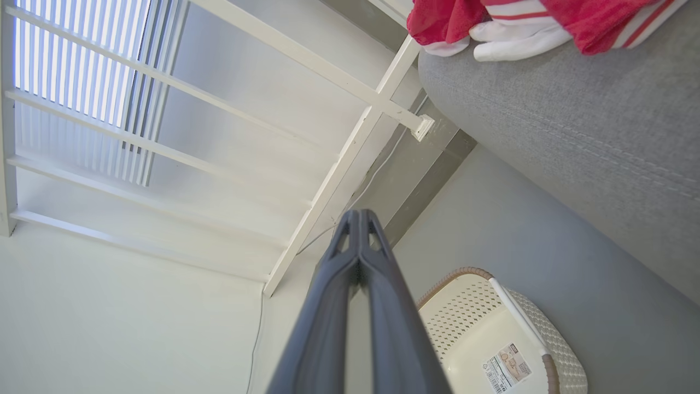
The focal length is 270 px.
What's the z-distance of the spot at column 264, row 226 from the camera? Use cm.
Around 108.7 centimetres.

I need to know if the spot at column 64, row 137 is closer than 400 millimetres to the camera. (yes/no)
No.

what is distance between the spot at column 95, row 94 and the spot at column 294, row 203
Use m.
Around 0.651 metres.

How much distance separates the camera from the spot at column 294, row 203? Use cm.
Around 99.6 centimetres.

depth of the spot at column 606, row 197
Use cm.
Around 18.3 centimetres.

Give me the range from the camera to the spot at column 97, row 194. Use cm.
Around 85.9 centimetres.

